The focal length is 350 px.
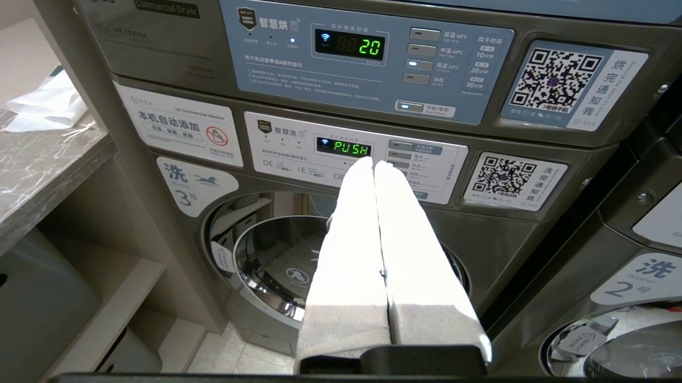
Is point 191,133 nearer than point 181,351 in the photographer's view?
Yes

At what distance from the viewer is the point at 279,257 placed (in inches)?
28.80

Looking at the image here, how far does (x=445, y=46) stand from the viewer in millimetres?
326

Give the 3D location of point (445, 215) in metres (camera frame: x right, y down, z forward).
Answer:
(0.148, 0.028, 0.504)

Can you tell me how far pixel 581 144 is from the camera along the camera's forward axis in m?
0.38

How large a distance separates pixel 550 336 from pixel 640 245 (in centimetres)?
30.9

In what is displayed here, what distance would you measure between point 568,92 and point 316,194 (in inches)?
13.09

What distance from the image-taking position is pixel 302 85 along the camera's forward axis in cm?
38.5

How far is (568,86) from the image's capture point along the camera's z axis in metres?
0.34

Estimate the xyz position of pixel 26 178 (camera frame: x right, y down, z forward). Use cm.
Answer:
(-45.2, -2.5, 49.8)

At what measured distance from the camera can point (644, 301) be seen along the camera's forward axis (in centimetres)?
53.8

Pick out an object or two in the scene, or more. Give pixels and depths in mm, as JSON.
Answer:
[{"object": "grey marbled counter", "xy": [43, 159], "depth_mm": 522}, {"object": "round chrome-rimmed washer door", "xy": [266, 256], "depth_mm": 744}]

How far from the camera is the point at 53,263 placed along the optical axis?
654mm

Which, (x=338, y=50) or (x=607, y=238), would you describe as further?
(x=607, y=238)

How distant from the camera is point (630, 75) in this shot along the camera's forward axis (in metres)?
0.32

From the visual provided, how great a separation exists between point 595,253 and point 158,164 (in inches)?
27.10

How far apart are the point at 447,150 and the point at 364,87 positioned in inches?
4.92

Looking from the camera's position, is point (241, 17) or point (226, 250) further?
point (226, 250)
